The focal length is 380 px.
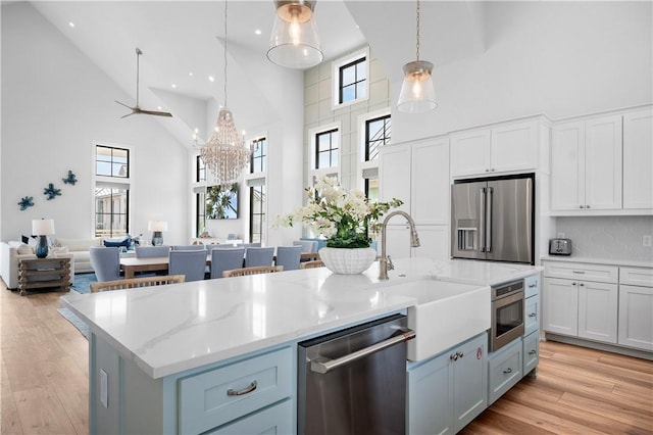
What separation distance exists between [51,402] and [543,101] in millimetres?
5219

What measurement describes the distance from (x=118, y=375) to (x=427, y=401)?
1262 millimetres

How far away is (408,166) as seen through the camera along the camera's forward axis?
16.6 feet

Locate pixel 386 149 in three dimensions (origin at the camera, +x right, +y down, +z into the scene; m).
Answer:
(0.84, -0.96, 5.37)

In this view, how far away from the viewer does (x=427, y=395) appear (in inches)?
66.9

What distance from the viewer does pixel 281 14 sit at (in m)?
1.95

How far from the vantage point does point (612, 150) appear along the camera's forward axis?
3.63m

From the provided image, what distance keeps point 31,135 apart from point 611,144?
36.0 feet

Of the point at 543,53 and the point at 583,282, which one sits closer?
the point at 583,282

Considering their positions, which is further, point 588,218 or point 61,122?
point 61,122

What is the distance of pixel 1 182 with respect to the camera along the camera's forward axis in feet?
27.8

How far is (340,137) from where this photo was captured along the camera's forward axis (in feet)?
24.8

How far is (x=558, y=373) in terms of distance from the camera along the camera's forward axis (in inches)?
118

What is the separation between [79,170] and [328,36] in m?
7.10

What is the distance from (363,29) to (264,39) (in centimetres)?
268

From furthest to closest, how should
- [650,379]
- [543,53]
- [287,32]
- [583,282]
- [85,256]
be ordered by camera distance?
[85,256] > [543,53] > [583,282] > [650,379] > [287,32]

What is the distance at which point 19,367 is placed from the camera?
303 centimetres

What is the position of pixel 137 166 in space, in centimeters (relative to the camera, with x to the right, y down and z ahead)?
(-524, -140, 1050)

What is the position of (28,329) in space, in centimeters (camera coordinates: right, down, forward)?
(-322, 121, 409)

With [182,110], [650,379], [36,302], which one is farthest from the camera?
[182,110]

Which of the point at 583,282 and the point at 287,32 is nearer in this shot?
the point at 287,32

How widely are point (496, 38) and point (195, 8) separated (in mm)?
4853

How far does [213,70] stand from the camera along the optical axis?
7.70 meters
